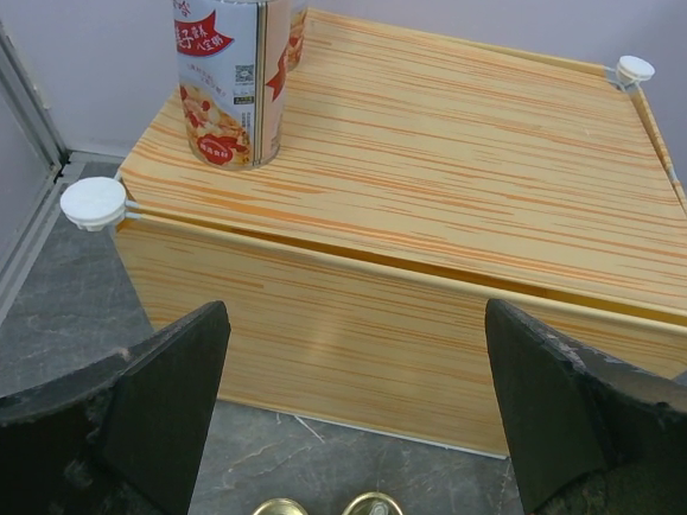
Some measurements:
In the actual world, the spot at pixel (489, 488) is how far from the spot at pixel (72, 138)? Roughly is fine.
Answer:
roughly 79 cm
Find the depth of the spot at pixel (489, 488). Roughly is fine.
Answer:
roughly 50 cm
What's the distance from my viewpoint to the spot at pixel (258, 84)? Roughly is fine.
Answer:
roughly 28 cm
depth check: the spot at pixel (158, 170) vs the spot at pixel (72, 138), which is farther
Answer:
the spot at pixel (72, 138)
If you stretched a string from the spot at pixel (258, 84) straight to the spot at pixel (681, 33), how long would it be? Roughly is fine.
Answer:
roughly 59 cm
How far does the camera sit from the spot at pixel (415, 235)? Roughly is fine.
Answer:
roughly 30 cm
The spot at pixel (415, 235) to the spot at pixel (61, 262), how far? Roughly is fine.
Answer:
roughly 54 cm
